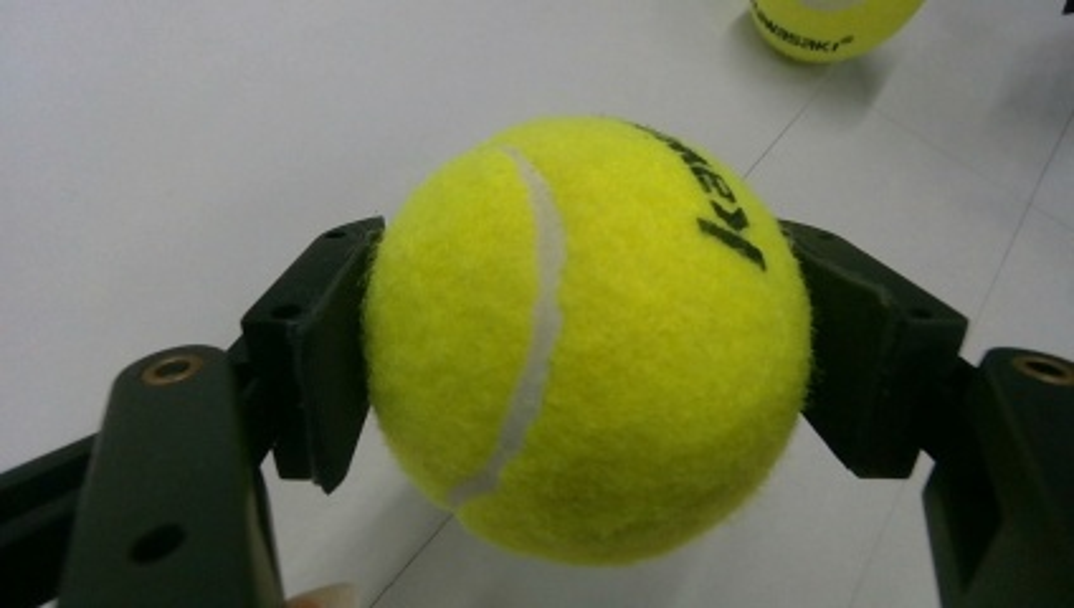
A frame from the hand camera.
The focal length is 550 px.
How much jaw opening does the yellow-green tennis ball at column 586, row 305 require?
7cm
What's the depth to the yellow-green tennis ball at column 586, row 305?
7cm
